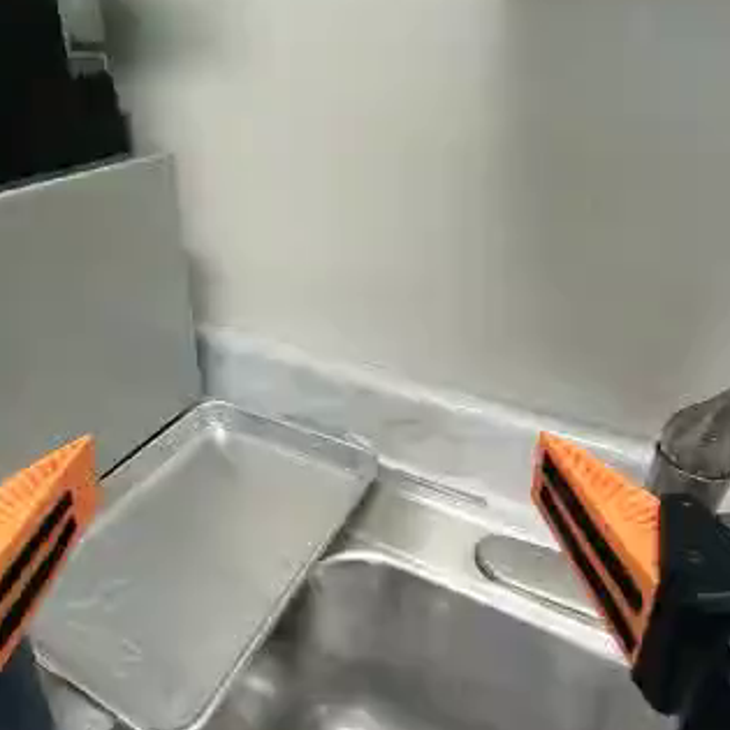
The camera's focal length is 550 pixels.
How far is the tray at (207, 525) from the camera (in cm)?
51.9
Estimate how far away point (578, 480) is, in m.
0.148
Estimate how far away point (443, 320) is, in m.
0.543
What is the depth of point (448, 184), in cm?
48.8
